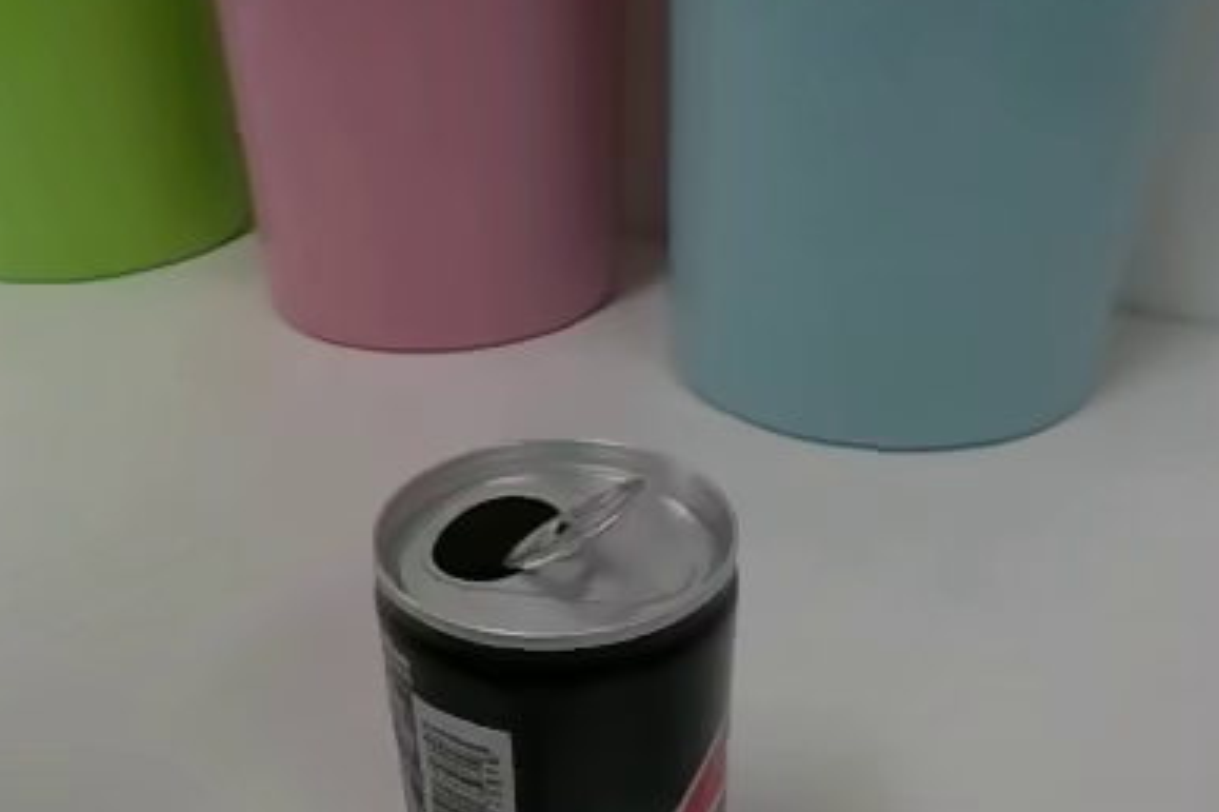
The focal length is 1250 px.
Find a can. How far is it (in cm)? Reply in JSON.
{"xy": [557, 778], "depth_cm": 16.6}
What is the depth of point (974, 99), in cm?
33.5
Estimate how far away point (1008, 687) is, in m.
0.296
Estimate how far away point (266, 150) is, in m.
0.458
